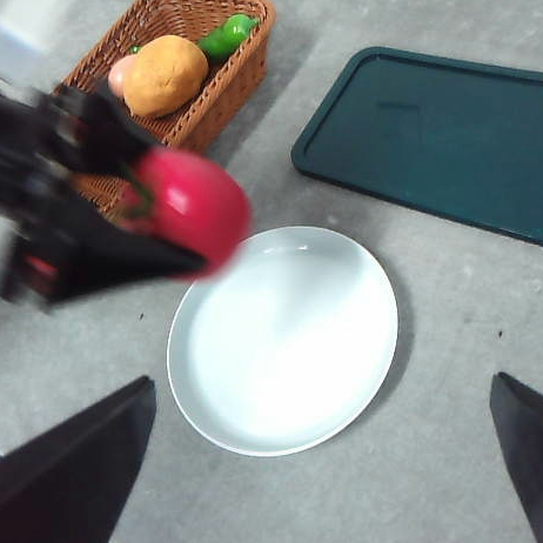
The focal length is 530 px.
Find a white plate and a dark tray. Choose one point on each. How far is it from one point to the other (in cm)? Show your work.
White plate: pixel (281, 344), depth ≈ 41.3 cm
Dark tray: pixel (505, 151), depth ≈ 44.3 cm
Gap across the image ≈ 24.3 cm
Depth gap = 44.3 - 41.3 = 3.0 cm
Straight-line distance = √(gap across the image² + depth gap²) = √(24.3² + 3.0²) = 24.5 cm
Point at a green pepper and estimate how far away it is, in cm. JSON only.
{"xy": [221, 42], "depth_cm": 53.6}
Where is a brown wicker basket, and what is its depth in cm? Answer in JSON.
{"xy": [185, 12], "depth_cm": 60.1}
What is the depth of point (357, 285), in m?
0.417
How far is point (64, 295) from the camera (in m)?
0.265
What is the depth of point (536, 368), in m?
0.358
